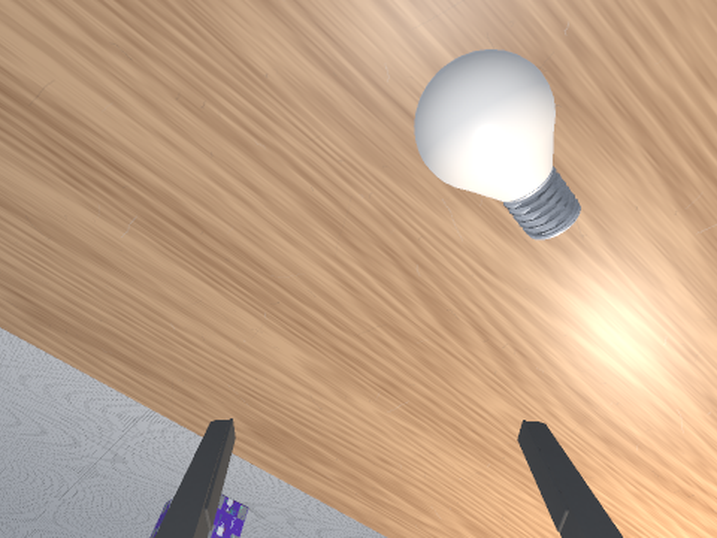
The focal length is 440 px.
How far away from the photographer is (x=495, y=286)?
26.3 centimetres

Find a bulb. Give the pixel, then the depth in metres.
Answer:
(496, 138), 0.158 metres

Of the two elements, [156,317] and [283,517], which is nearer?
[156,317]

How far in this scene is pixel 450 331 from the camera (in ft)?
0.945

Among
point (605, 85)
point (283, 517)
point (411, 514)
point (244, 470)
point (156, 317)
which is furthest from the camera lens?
point (283, 517)

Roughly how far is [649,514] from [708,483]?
0.062m

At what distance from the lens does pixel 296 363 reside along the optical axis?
32.5cm

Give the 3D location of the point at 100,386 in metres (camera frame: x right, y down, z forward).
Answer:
(-0.884, 0.402, 1.472)

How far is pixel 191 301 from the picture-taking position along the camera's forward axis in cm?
29.9

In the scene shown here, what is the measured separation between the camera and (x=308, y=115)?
0.215 meters

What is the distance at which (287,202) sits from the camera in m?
0.245

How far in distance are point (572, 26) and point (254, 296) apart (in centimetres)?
22.3

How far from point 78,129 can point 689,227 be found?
324 millimetres

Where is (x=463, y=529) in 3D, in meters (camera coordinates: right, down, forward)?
(0.105, 0.262, 0.444)

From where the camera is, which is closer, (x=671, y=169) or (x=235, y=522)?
(x=671, y=169)

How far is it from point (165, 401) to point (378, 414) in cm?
18.5

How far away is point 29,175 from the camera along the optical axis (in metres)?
0.253

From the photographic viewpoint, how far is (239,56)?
202 mm
